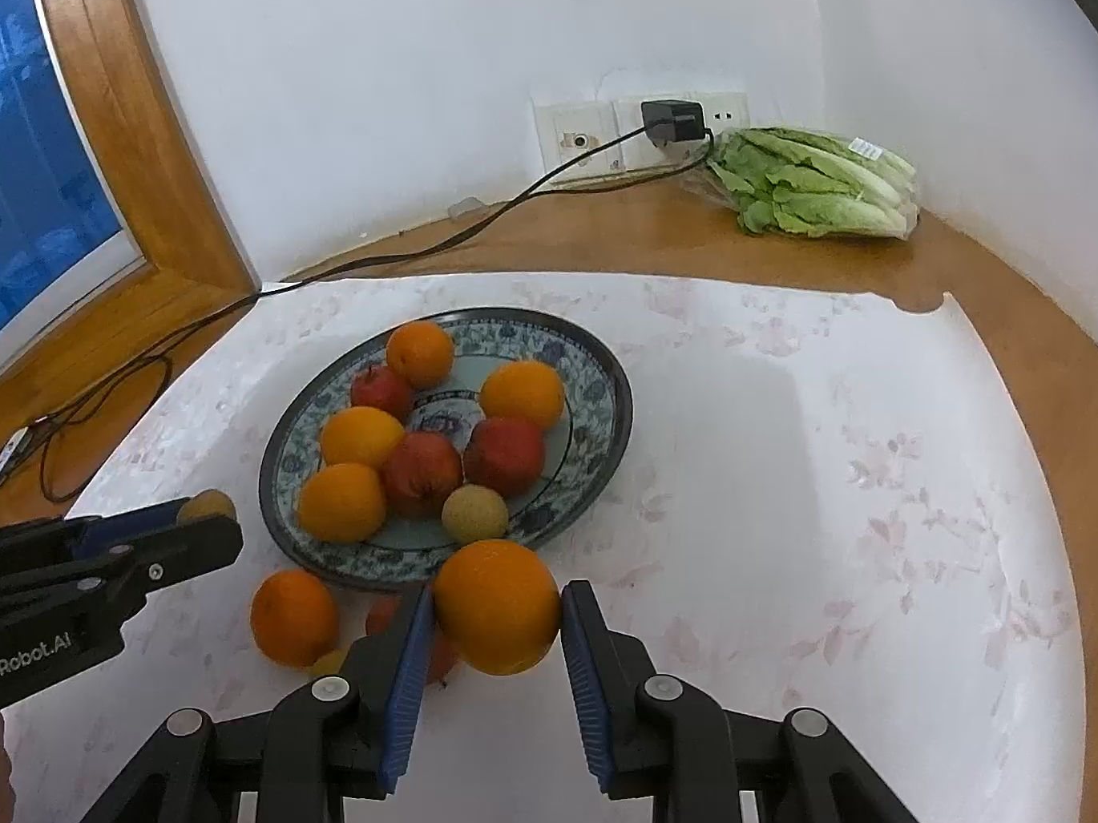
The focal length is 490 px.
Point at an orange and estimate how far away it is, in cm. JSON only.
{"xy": [498, 608], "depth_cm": 10.9}
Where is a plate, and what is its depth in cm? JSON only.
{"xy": [612, 412], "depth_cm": 20.4}
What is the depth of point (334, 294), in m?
0.39
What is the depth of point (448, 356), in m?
0.24
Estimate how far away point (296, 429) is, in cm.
24.3
